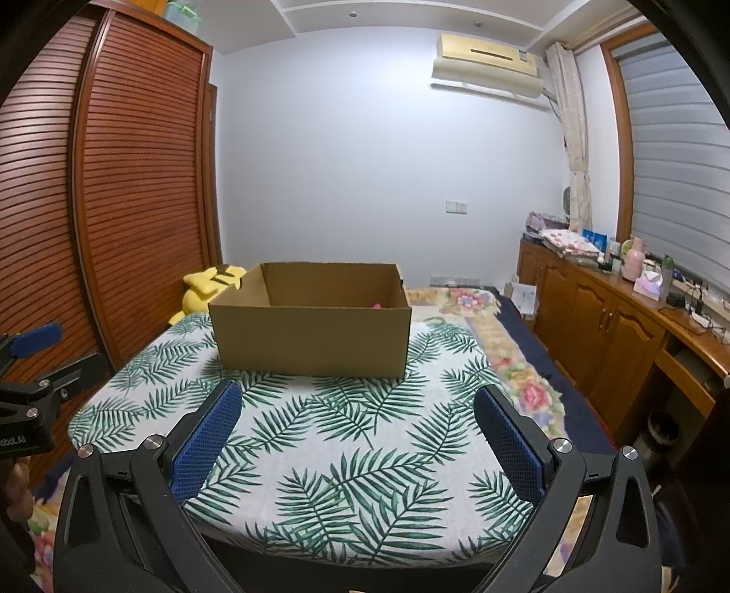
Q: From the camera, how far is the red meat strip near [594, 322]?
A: not in this picture
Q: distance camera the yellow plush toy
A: 106.3 cm
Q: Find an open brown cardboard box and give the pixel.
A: [315, 340]
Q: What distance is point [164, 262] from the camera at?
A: 94.2 cm
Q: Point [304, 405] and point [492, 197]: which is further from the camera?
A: point [492, 197]
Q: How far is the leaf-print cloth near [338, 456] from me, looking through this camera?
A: 29.1 cm
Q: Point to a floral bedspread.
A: [516, 365]
